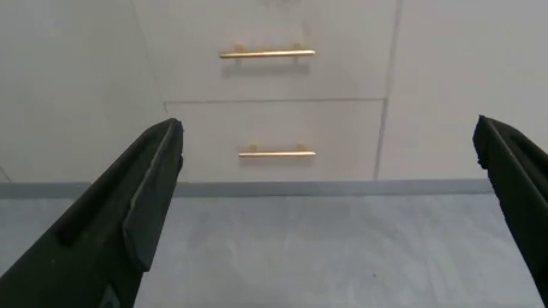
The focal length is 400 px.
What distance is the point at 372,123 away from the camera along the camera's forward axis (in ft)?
2.32

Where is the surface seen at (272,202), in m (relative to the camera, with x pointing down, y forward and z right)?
(0.103, 0.844, -0.001)

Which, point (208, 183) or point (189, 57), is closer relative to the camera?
point (189, 57)

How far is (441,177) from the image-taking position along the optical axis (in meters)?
0.82

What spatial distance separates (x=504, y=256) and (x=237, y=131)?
55.1 cm

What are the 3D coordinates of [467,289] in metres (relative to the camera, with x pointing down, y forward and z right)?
(0.242, 0.684, 0.346)

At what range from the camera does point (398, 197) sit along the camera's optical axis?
81.6cm

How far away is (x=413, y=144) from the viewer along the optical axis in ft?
2.45

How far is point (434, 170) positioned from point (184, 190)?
1.775ft

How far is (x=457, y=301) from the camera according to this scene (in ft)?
2.21

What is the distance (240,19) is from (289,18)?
7.3 centimetres

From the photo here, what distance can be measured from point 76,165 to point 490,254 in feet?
2.77

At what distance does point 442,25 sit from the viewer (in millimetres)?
559

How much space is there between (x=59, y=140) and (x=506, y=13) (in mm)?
814

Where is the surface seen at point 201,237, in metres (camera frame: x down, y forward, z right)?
(0.168, 0.813, -0.144)

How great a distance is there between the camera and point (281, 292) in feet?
2.37

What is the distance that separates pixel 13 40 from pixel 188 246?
0.47 m

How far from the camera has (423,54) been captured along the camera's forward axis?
1.958 feet

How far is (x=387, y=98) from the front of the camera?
2.170ft
